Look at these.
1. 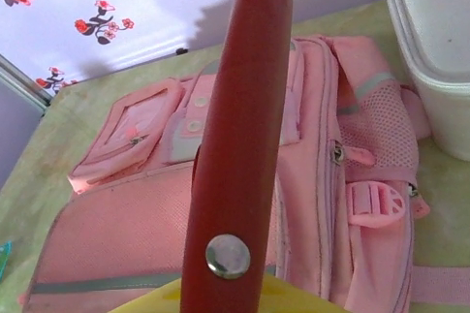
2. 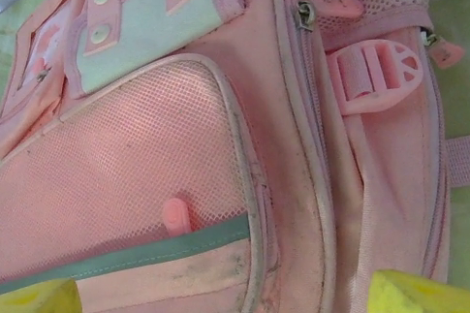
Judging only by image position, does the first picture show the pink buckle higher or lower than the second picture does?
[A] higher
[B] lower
B
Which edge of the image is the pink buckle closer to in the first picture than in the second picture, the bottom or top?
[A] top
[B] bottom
B
